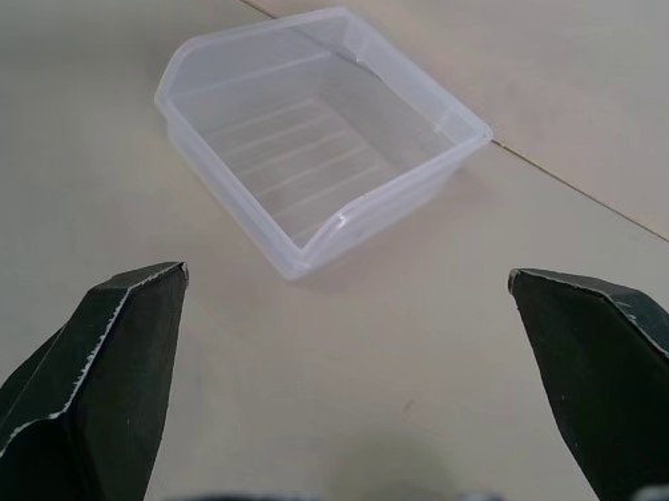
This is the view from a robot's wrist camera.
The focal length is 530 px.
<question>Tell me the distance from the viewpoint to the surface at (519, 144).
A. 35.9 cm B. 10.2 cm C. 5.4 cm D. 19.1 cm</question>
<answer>A</answer>
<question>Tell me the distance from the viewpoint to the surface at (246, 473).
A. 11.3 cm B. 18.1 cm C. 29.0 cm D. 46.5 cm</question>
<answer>B</answer>
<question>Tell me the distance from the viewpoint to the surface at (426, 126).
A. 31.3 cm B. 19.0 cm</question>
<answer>A</answer>
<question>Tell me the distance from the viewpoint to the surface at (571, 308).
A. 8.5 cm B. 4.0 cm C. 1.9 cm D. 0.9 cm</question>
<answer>A</answer>
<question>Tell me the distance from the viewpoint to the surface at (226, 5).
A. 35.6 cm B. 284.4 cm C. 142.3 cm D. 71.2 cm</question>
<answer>A</answer>
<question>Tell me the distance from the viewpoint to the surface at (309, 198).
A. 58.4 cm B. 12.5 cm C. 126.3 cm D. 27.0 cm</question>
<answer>D</answer>
